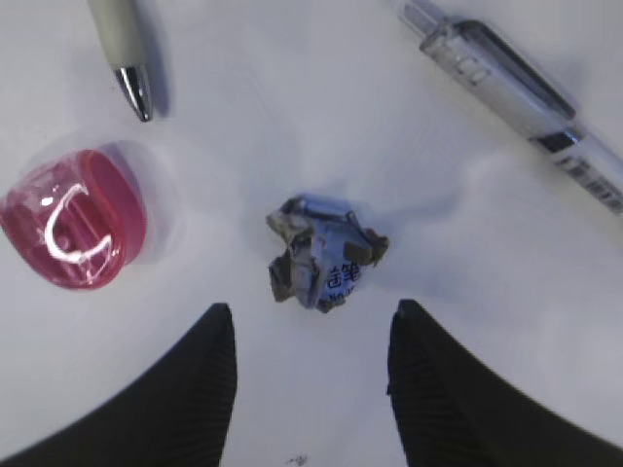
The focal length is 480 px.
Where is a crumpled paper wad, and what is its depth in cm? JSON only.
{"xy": [323, 253], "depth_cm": 14.4}
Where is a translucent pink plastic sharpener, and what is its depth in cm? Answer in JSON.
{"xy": [73, 229], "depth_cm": 15.1}
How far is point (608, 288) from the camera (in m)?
0.160
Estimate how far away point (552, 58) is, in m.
0.141
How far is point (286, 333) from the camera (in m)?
0.175
